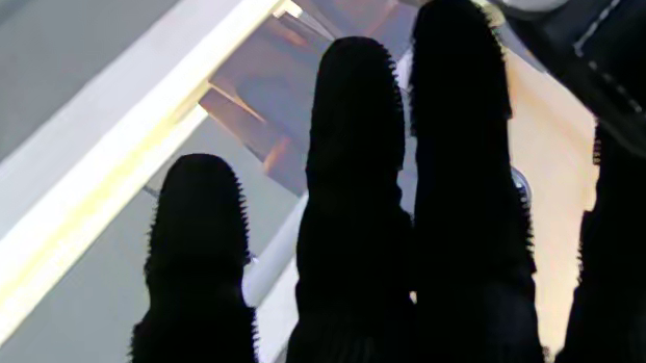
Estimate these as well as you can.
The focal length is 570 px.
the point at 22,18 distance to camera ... 416 millimetres
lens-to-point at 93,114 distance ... 406 millimetres
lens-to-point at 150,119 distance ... 412 millimetres
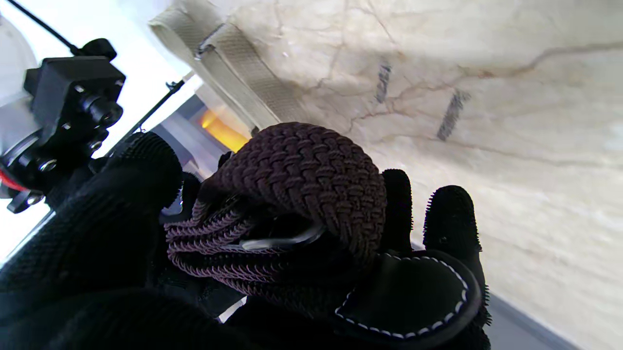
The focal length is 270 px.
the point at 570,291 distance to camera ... 239 millimetres
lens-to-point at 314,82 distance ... 268 millimetres
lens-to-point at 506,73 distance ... 129 millimetres
